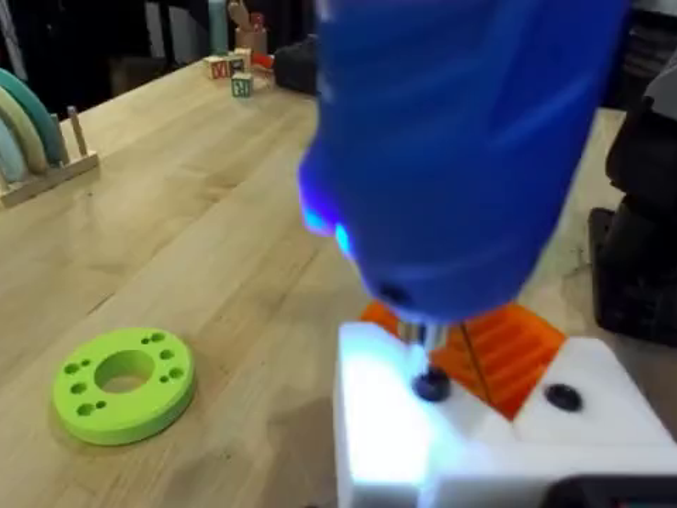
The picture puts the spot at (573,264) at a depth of 501 millimeters.
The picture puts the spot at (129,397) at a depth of 317 millimeters.
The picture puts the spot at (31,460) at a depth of 298 millimeters.
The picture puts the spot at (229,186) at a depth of 590 millimeters.
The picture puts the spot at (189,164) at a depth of 633 millimeters.
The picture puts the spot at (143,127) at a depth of 718 millimeters.
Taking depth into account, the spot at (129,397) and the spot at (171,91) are 666 millimeters apart.
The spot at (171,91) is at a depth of 854 millimeters.
